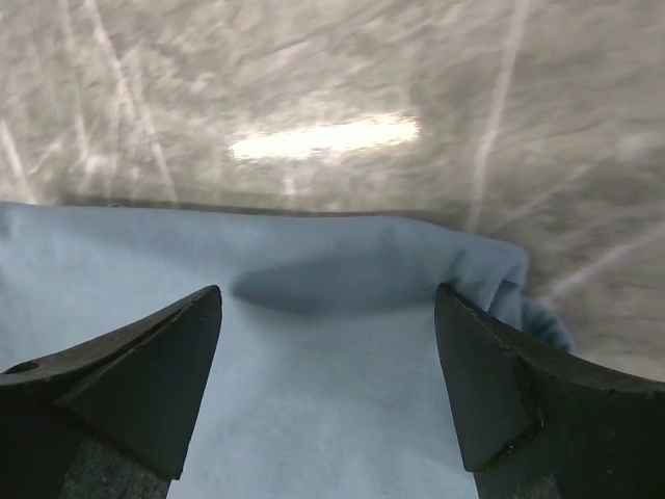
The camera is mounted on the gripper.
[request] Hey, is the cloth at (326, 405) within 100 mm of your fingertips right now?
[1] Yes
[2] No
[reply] 1
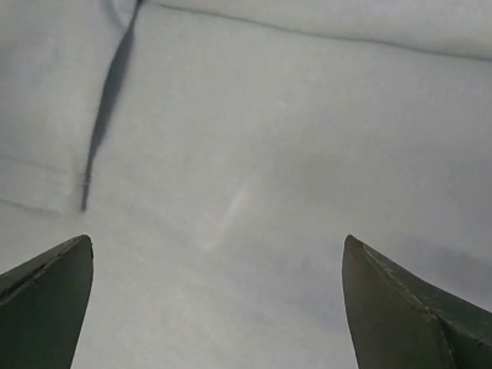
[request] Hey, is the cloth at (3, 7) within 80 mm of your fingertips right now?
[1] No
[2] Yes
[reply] 1
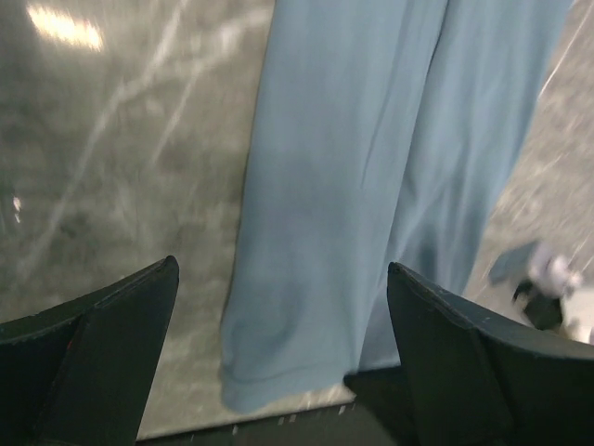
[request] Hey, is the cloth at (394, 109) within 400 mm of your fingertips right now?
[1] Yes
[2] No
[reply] 1
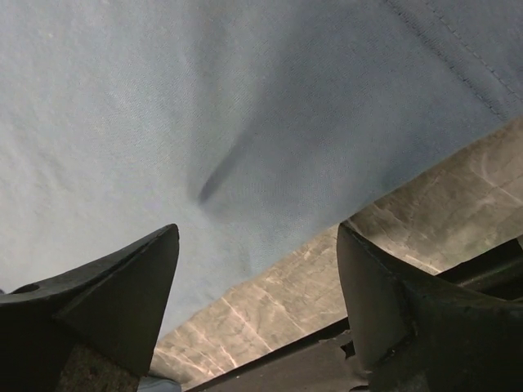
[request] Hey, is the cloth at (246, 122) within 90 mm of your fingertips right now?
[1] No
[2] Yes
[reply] 2
